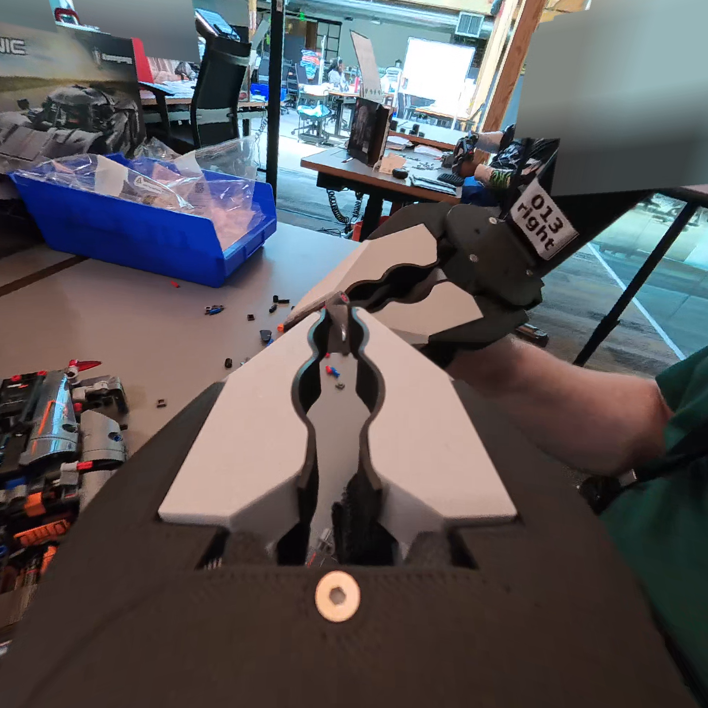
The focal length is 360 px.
<question>Is the grey table @ [99, 324] nearer to the camera than the spot at pixel [668, 443], or the other way round?</question>
<answer>The spot at pixel [668, 443] is closest.</answer>
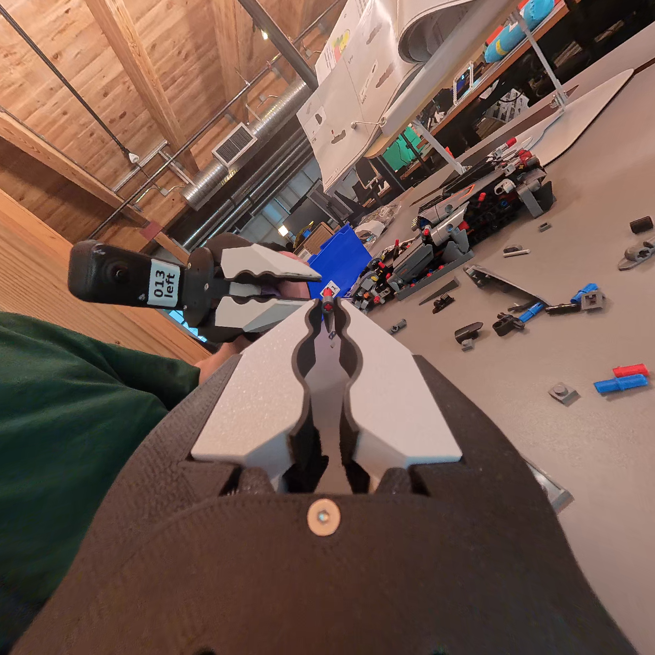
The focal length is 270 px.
<question>Is the spot at pixel [41, 595] nearer to the camera than the open instruction booklet @ [354, 88], or the other way round?</question>
<answer>The spot at pixel [41, 595] is closest.</answer>
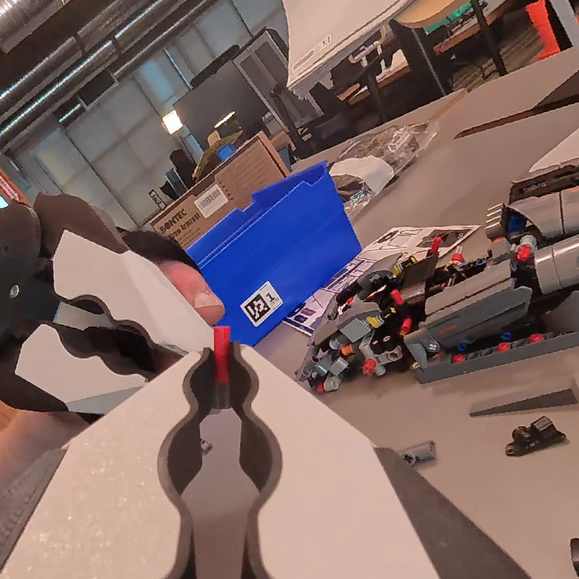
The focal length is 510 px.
<question>Is the red pin @ [221, 353] nearer to the camera than the spot at pixel [83, 253], or the other way round?</question>
<answer>The red pin @ [221, 353] is closest.</answer>
